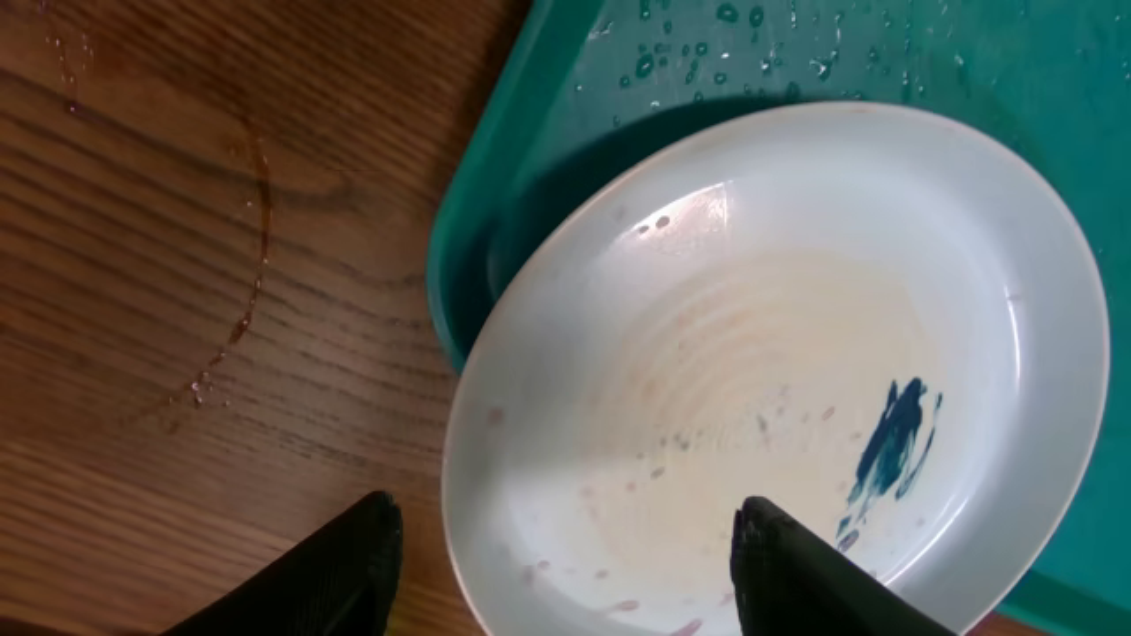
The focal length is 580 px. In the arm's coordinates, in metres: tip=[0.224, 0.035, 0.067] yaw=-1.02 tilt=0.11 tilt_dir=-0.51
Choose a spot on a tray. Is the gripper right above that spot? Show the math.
Tray: pixel (633, 71)
Where the gripper would land: (545, 364)
Error right in the picture ≈ 0.021 m
Error up in the picture ≈ 0.069 m
Picture right, in the arm's axes = (cos(yaw), sin(yaw)) = (cos(-1.02), sin(-1.02)) = (0.523, -0.852)
Picture up, in the arm's axes = (-sin(yaw), cos(yaw)) = (0.852, 0.523)
Move = error right · picture right + error up · picture up = 0.021 · (0.523, -0.852) + 0.069 · (0.852, 0.523) = (0.070, 0.018) m
Goal = tip + move = (0.224, 0.035) + (0.070, 0.018) = (0.294, 0.053) m
Distance to move = √(0.070² + 0.018²) = 0.072 m
Lined up (within 0.02 m)? 0.072 ≥ 0.02, so no
